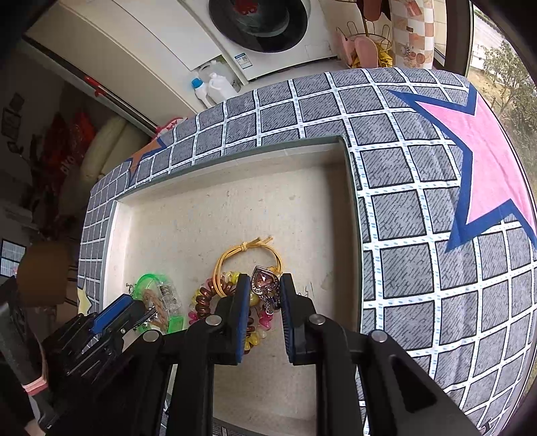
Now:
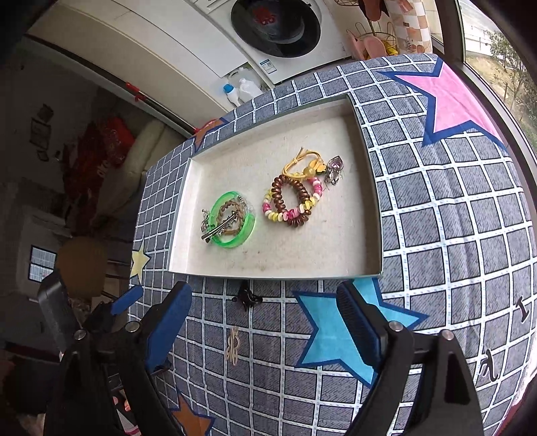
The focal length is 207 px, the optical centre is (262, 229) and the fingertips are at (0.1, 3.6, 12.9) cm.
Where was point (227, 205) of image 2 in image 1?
[147, 295]
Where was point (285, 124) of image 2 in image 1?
[233, 171]
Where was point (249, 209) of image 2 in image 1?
[175, 309]
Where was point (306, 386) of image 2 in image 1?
out of view
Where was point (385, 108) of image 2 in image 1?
[398, 163]
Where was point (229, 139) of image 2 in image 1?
[158, 183]
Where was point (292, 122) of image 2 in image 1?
[242, 169]
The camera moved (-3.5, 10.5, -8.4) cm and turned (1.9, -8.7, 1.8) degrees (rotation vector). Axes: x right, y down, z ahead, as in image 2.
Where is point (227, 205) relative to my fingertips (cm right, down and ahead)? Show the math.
Match in image 1: (147, 295)
Lens distortion: too large to triangulate
Depth: about 27.0 cm
Right of the camera = (x - centre x) * depth / focal length = (227 - 262) * 27.0 / 207 = -4.6 cm
Down from the camera = (y - centre y) * depth / focal length = (205 - 229) * 27.0 / 207 = -3.1 cm
From the fingertips = (right, down, depth) - fingertips = (-4.6, -3.1, 27.0) - (0.1, 3.6, 12.9) = (-4.7, -6.7, 14.1) cm
Between the fingers? no
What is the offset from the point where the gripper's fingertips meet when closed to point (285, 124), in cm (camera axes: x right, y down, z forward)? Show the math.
Match in image 1: (233, 171)
Lens distortion: too large to triangulate
Depth: about 26.2 cm
Right of the camera: about 3.2 cm
Down from the camera: about -14.7 cm
From the fingertips = (right, down, depth) - fingertips = (3.2, -14.7, 26.2) - (0.1, 3.6, 12.9) = (3.1, -18.3, 13.3) cm
Between the fingers? no
